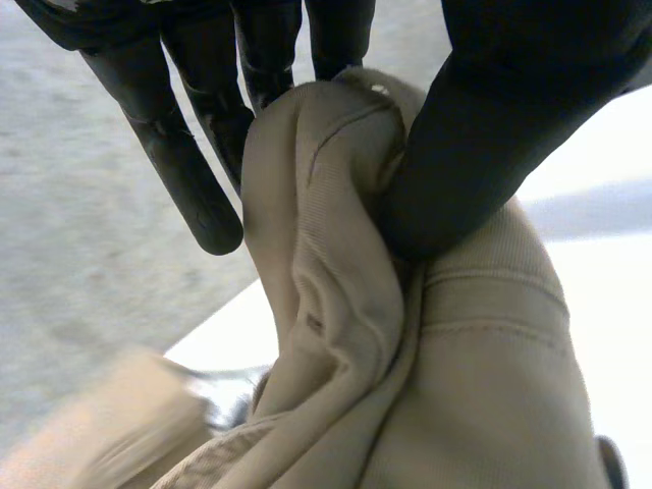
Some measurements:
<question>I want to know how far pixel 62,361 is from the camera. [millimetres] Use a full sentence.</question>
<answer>Pixel 62,361 has a depth from the camera of 546 mm.</answer>
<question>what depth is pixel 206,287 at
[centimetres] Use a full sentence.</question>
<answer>The distance between the lens and pixel 206,287 is 67.2 cm.</answer>
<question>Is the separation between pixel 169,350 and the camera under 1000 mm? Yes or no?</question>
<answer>Yes.</answer>
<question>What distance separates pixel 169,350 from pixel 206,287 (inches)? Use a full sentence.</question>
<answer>The actual distance between pixel 169,350 and pixel 206,287 is close to 4.6 in.</answer>
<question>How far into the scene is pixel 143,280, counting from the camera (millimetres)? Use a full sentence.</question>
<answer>In this image, the depth of pixel 143,280 is roughly 618 mm.</answer>
